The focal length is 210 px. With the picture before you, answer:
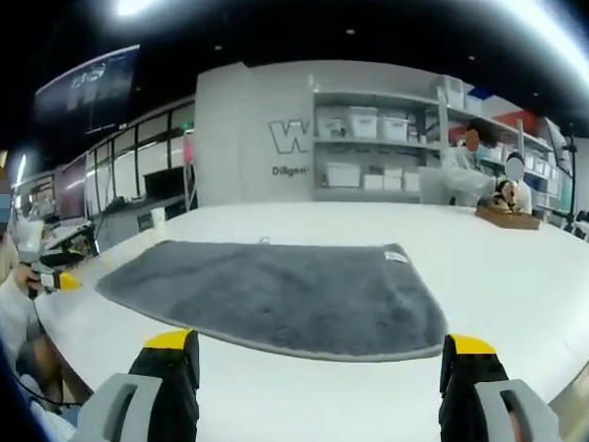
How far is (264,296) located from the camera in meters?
0.32

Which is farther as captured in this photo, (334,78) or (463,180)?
(334,78)

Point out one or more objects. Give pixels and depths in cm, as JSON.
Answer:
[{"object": "small white tag", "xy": [395, 257], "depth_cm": 41.8}]

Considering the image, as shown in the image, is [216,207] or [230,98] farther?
[230,98]

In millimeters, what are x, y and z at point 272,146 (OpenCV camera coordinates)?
(-306, -1002, 2773)

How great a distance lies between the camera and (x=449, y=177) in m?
1.08

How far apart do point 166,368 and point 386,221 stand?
80.3 centimetres

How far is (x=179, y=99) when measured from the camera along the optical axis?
9.874 ft

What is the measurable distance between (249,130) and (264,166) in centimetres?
55.7

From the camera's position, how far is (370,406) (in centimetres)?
13.0

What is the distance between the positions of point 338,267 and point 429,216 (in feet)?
2.20

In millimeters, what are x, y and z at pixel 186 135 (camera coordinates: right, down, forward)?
(-1512, -1197, 2540)

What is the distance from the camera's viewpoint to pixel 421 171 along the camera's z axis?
1.41m

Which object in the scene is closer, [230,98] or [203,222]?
[203,222]

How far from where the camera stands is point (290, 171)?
282.8cm

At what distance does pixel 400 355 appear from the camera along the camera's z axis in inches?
7.15

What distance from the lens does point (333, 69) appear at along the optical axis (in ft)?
7.97

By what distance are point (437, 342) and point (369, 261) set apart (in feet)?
0.80
